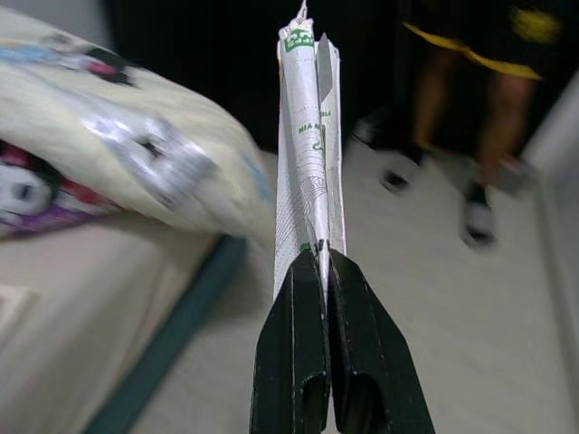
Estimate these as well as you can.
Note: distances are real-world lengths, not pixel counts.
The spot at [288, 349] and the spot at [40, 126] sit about 52.5 centimeters from each other.
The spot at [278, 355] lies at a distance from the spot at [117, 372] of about 64.1 centimeters.
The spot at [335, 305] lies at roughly 8.2 centimeters from the camera.
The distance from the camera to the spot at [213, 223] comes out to 54.7 centimeters.
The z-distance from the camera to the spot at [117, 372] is 59.8 centimeters.
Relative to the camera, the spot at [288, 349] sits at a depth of 7.2 centimeters.
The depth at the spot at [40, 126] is 46.7 centimeters.
